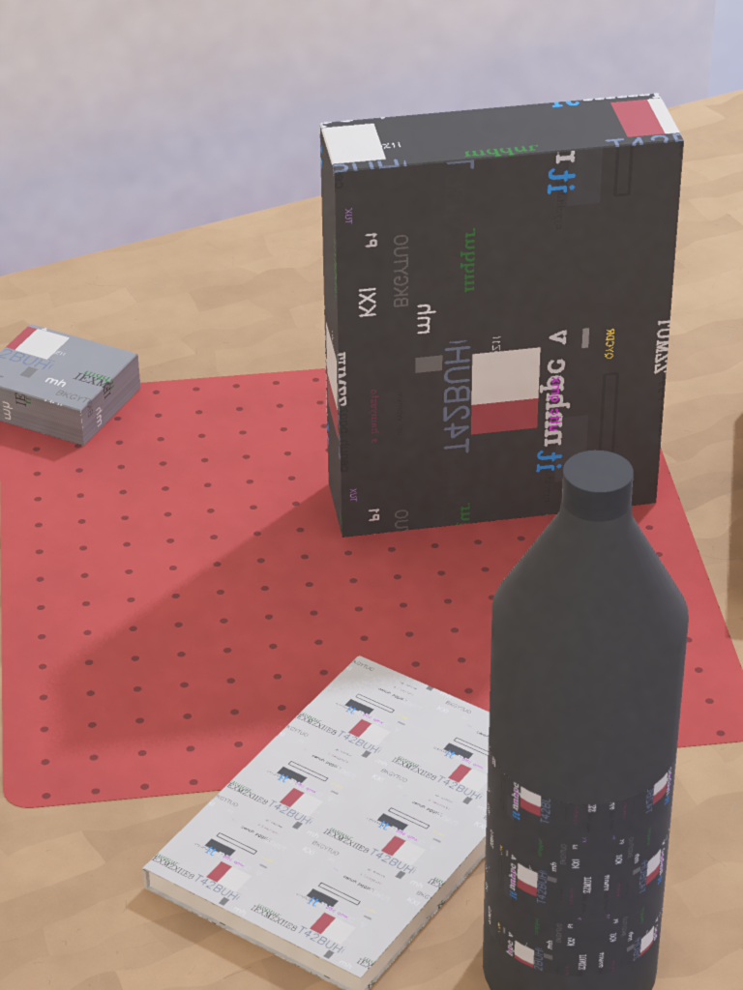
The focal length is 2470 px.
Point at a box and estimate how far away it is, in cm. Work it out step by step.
Pixel: (494, 305)
Edge pixels: (324, 319), (670, 311)
Size in pixels = sqrt((670 - 324)^2 + (319 - 311)^2) = 346 px
Real size ≈ 20.5 cm
Depth = focal length * real size / size in pixels = 2470 * 20.5 / 346 = 146.3 cm
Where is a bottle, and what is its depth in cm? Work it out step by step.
Pixel: (581, 745)
Edge pixels: (488, 718), (678, 723)
Size in pixels = sqrt((678 - 488)^2 + (723 - 718)^2) = 190 px
Real size ≈ 8.6 cm
Depth = focal length * real size / size in pixels = 2470 * 8.6 / 190 = 111.8 cm
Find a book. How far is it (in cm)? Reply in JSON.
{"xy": [341, 828], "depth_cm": 130.2}
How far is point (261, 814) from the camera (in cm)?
131.1
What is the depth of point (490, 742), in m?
1.144
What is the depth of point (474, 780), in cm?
132.9
